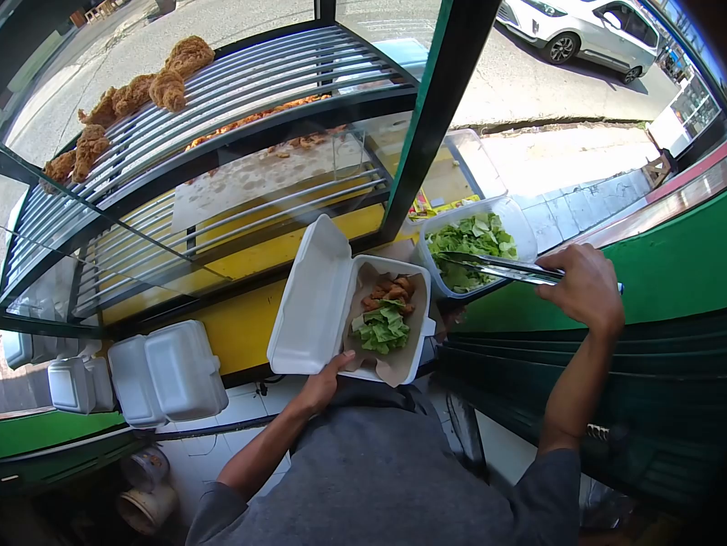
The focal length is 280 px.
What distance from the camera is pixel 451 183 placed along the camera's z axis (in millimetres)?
592

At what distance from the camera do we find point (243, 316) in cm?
50.2

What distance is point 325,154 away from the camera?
45.6 cm

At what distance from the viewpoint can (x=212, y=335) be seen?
47.8 centimetres

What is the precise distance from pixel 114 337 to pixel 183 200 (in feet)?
1.13

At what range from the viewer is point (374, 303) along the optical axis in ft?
1.43

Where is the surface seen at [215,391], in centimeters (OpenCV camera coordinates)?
(-26.1, 21.6, 41.8)

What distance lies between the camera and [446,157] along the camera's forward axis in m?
0.59

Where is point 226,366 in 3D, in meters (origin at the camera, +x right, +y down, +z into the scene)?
(-0.256, 0.180, 0.462)

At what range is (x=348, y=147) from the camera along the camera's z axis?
1.504 ft

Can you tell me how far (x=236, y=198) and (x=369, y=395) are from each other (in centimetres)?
40.5

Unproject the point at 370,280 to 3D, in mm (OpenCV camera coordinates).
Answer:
(11, 12, 458)

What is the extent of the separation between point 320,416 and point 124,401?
407mm

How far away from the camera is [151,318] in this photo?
0.43m

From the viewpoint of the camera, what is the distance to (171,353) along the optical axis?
38.1 centimetres
